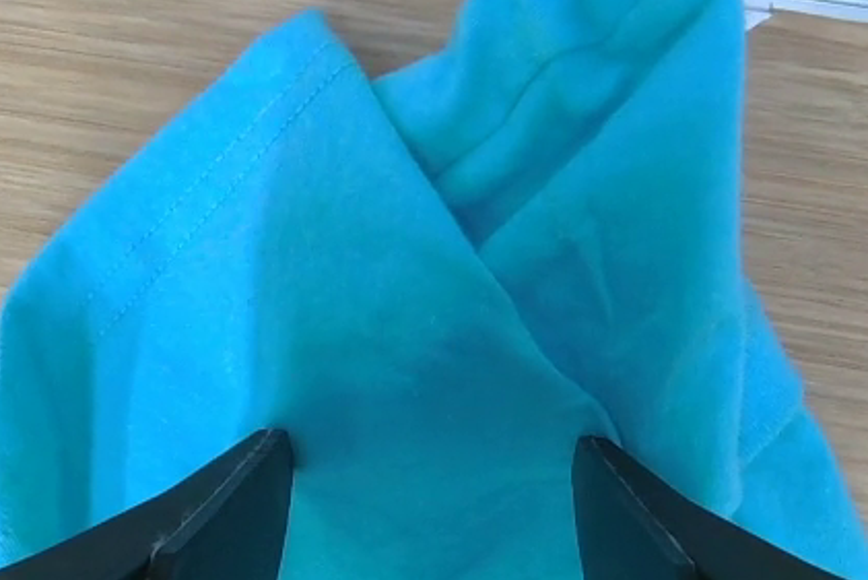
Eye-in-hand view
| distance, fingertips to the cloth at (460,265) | 35 millimetres |
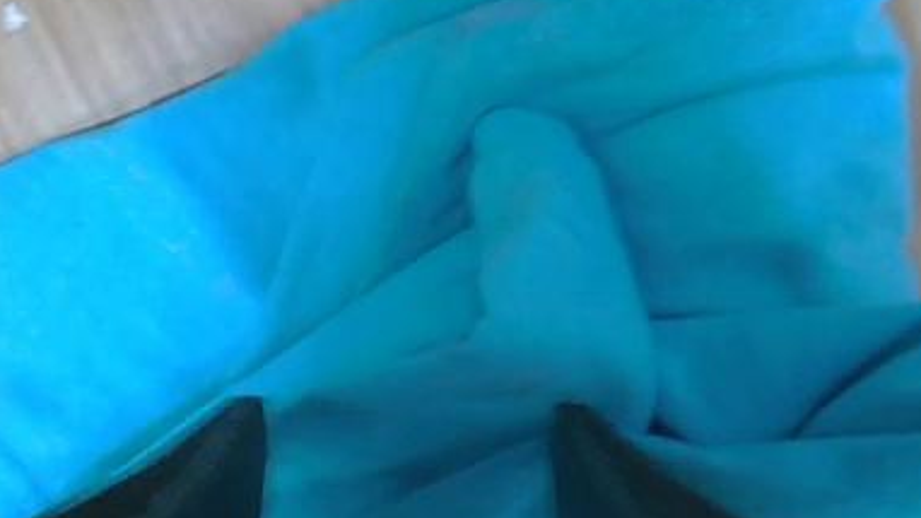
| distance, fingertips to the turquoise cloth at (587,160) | 53 millimetres |
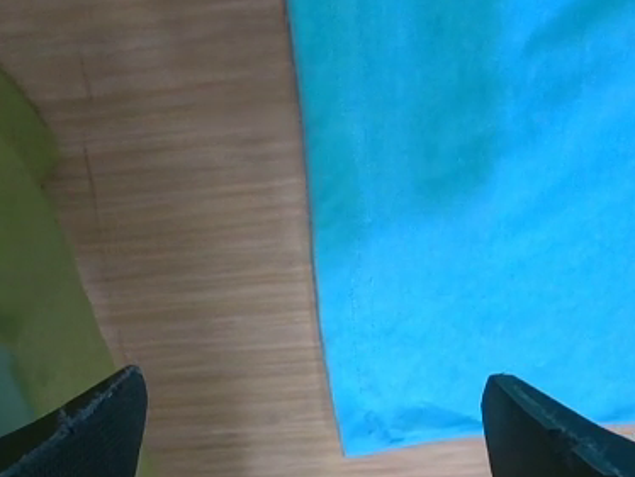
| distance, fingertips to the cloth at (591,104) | 106 millimetres |
